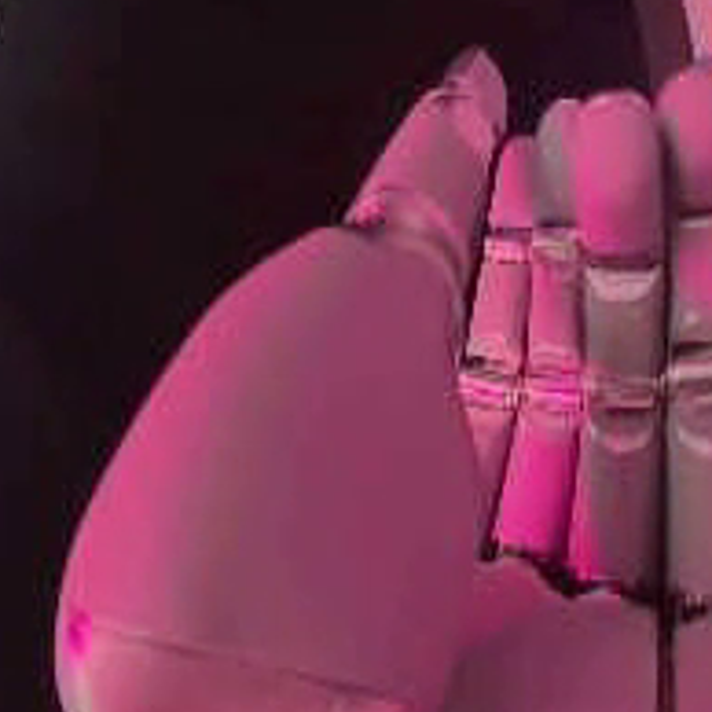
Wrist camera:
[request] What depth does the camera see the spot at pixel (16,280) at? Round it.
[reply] 32 in
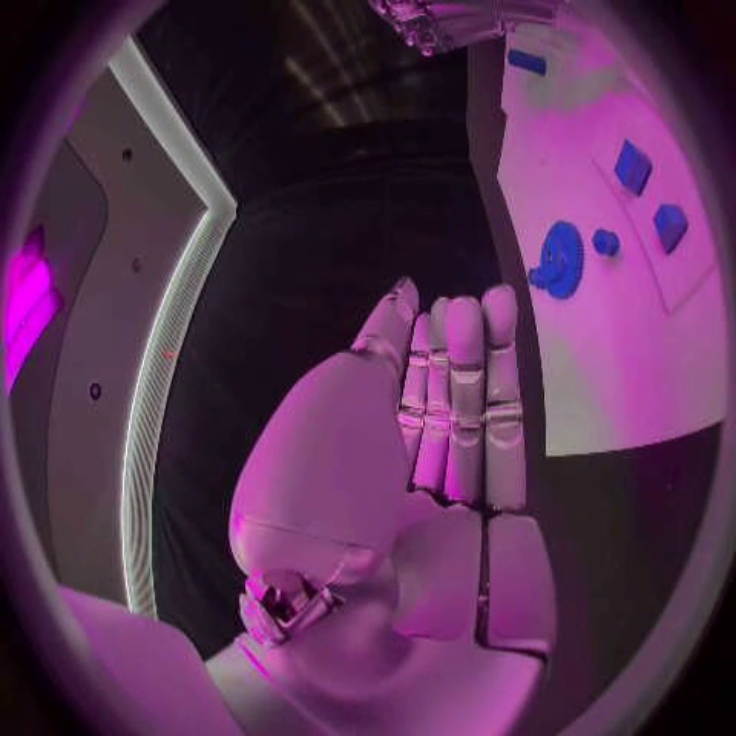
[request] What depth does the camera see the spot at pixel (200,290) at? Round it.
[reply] 43 in
